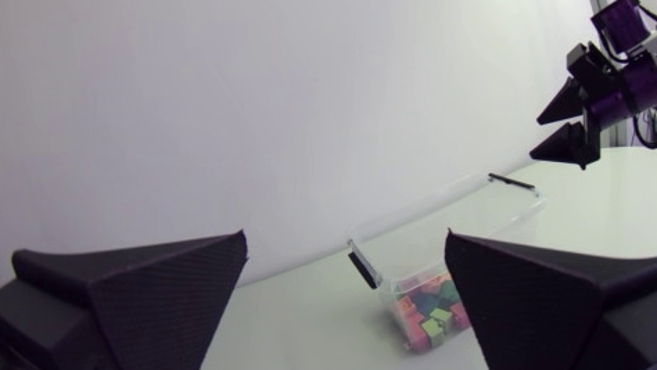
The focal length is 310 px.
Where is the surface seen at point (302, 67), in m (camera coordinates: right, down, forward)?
(-0.060, -0.266, 0.677)

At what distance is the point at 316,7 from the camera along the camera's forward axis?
2.124 feet

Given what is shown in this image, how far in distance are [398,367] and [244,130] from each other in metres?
0.562

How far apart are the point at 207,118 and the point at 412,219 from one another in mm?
481

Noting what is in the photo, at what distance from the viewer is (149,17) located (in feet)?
1.840

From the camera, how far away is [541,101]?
2.861 ft

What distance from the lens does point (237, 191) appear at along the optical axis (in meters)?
0.711

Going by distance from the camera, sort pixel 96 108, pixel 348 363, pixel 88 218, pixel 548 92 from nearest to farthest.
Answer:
1. pixel 348 363
2. pixel 96 108
3. pixel 88 218
4. pixel 548 92

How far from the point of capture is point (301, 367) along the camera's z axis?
0.459 metres

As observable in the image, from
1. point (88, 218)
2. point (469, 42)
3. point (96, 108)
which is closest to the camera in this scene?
point (96, 108)

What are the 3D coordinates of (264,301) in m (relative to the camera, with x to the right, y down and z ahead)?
(-0.148, 0.266, 0.673)

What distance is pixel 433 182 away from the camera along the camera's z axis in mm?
828

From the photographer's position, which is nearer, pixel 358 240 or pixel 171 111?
pixel 358 240

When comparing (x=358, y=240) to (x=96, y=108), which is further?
(x=96, y=108)

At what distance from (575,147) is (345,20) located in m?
0.583

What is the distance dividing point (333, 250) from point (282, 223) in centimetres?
15.3

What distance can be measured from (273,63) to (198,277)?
662 millimetres

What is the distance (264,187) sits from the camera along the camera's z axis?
0.724 metres

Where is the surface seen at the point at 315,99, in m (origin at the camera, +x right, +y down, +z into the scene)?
(-0.031, -0.197, 0.702)

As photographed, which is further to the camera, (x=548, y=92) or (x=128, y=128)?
(x=548, y=92)

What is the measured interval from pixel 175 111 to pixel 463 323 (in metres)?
0.698

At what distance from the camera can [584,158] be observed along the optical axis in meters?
0.267

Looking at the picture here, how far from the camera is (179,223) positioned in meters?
0.695
